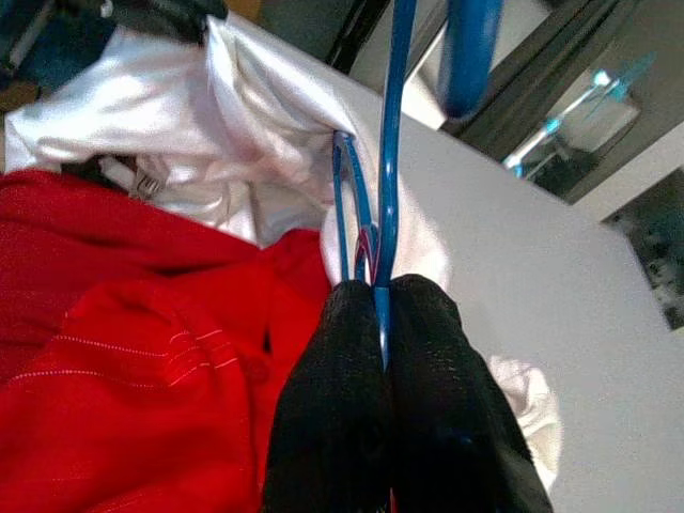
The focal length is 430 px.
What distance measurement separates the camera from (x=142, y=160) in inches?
10.71

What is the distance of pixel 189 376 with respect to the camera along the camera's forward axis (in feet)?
0.580

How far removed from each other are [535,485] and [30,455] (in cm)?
16.3

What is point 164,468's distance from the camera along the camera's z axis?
16.3 centimetres

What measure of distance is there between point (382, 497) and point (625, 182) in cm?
104.0

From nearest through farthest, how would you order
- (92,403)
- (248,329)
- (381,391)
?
(381,391) → (92,403) → (248,329)

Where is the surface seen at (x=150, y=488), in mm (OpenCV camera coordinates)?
(-71, 88, 161)

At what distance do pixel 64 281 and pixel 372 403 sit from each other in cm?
23.2

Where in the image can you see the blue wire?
(387, 160)

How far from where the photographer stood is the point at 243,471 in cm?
17.6

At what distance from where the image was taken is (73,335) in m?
0.170

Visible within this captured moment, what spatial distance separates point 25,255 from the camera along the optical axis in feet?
0.774

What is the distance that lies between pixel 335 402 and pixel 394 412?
11 mm

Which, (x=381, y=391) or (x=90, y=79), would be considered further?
(x=90, y=79)

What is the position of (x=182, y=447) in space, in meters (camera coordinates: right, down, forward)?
(-0.061, 0.074, 0.165)

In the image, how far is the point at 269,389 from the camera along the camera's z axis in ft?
0.677

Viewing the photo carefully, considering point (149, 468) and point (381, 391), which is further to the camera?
point (149, 468)

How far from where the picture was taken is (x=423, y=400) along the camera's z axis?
6.3cm
